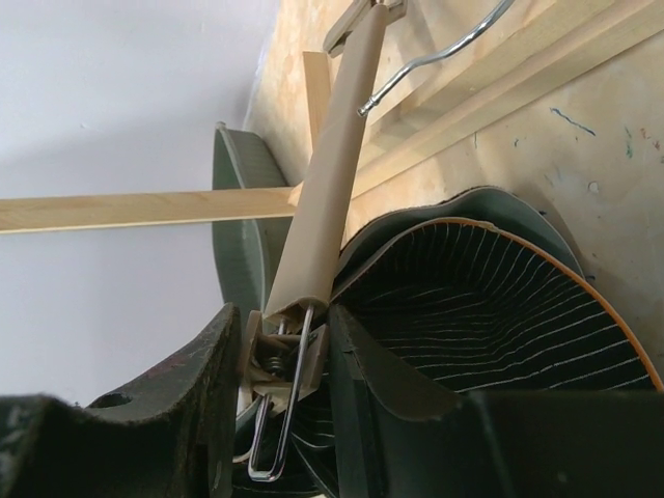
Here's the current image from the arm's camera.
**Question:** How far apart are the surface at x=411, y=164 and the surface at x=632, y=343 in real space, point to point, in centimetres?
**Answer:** ~16.1 cm

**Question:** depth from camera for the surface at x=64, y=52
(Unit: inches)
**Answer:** Approximately 21.0 in.

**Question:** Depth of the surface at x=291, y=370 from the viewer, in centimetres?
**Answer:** 13.4 cm.

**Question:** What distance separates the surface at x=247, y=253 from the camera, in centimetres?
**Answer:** Approximately 75.0 cm.

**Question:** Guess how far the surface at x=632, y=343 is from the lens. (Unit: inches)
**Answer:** Somewhere near 5.7 in.

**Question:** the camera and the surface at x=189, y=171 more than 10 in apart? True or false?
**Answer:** true

